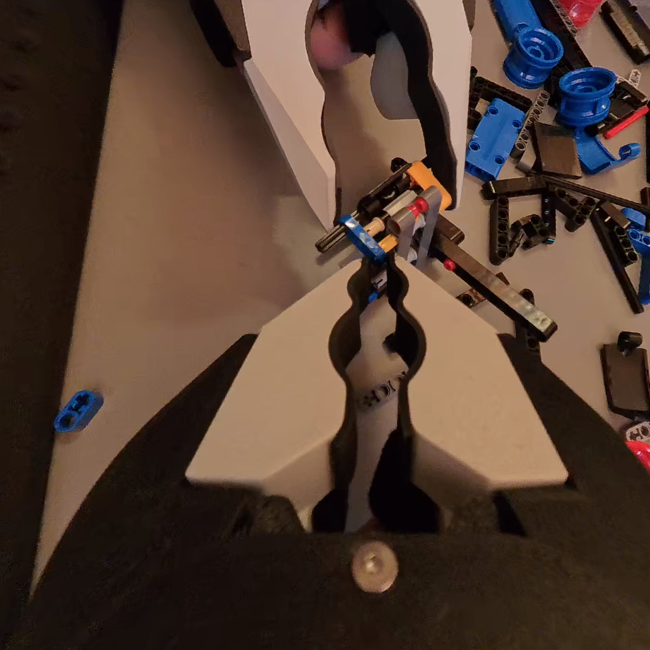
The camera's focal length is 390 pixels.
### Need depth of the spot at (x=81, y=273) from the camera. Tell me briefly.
Somewhere near 7.1 inches.

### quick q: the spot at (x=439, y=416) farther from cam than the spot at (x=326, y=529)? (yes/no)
no

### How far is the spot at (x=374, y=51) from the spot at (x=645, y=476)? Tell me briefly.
approx 7.2 inches

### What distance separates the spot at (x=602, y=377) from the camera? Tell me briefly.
Looks like 7.1 inches.

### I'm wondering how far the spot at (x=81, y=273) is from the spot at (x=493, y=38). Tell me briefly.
Around 11.2 inches, point to point.

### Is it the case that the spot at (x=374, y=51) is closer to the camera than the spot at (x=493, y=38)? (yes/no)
yes

